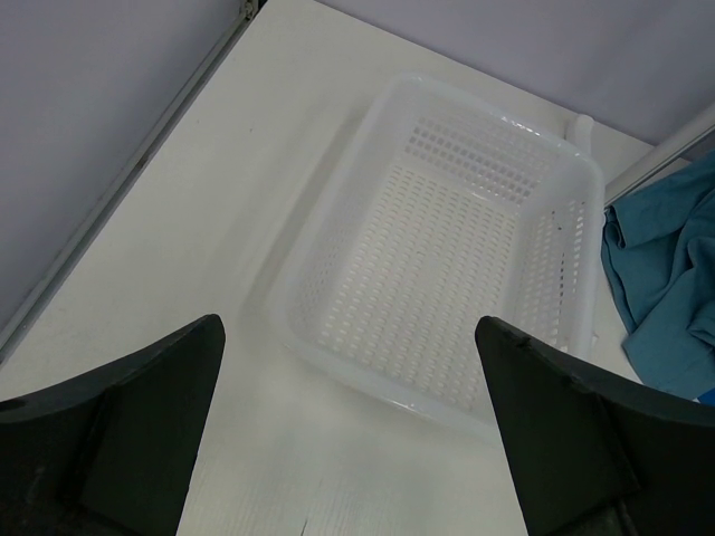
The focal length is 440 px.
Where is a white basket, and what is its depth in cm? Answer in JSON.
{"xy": [336, 223], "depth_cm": 40.5}
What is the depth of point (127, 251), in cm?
42.4
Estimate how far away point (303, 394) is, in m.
0.404
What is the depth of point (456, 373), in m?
0.445
